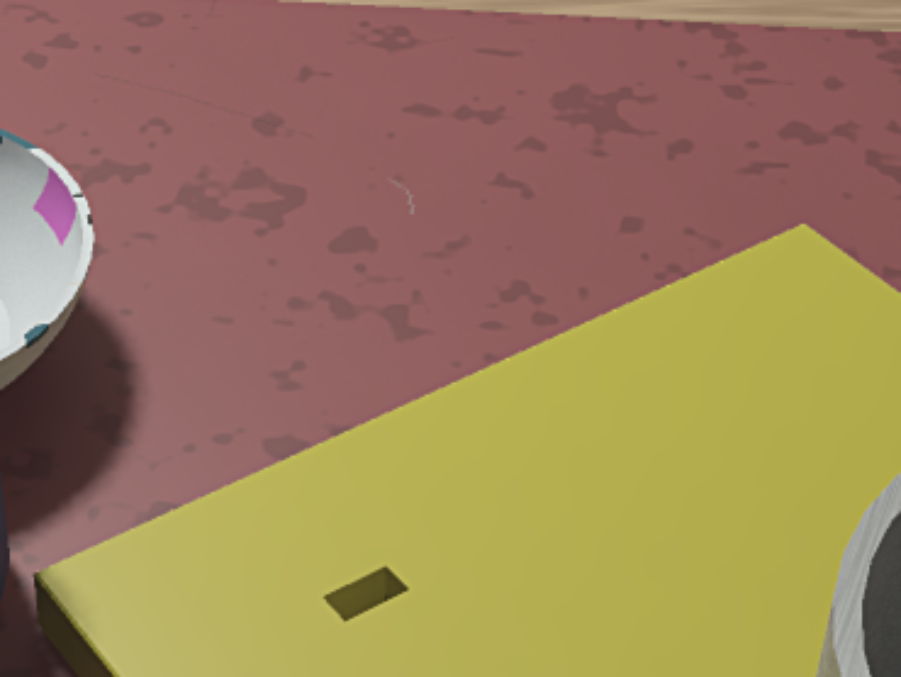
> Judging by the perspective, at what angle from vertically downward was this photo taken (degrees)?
50
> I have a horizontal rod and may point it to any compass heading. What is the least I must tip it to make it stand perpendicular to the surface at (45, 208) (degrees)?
28
